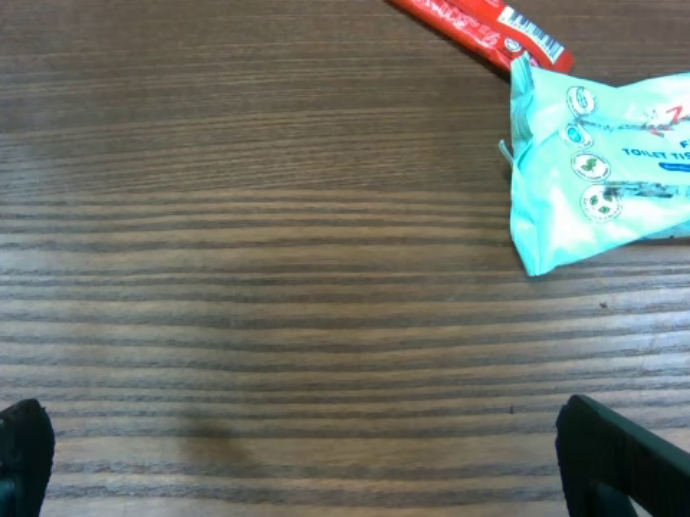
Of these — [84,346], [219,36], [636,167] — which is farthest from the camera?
[219,36]

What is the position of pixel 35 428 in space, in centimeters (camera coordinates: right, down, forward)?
(-5.5, 3.0, 7.9)

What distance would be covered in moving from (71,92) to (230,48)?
0.068 metres

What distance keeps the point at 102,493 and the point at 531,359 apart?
159mm

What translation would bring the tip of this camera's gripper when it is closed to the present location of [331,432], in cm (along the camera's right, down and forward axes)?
(0.2, 2.7, 6.9)

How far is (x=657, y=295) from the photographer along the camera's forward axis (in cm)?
19.8

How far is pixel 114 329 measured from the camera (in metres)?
0.161

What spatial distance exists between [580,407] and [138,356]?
137 millimetres

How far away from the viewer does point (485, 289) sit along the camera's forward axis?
0.612 feet

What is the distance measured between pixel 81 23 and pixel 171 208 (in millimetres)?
94

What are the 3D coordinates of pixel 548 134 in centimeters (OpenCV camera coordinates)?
(7.6, -4.7, 17.9)

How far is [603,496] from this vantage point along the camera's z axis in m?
0.079

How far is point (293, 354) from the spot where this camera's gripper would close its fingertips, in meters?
0.075

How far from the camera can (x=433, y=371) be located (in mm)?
175

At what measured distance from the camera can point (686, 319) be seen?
0.197 meters

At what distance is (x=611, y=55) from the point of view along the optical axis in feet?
0.747

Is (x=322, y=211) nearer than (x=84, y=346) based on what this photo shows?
No

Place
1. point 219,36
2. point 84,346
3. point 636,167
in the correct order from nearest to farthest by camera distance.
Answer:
point 84,346 < point 636,167 < point 219,36

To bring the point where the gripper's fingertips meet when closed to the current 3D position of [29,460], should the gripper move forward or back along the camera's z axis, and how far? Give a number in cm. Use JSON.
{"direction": "back", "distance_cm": 1.7}

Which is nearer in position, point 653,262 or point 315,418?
point 315,418

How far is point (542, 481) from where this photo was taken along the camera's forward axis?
0.171 meters

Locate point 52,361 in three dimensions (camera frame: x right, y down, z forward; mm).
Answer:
(-102, 36, 155)

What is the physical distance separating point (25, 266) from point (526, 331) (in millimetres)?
190

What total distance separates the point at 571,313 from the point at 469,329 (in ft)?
0.142

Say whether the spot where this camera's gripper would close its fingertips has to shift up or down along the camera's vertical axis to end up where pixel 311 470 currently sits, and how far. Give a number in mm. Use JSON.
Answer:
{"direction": "down", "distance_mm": 39}

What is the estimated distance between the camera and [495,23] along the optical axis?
0.687ft
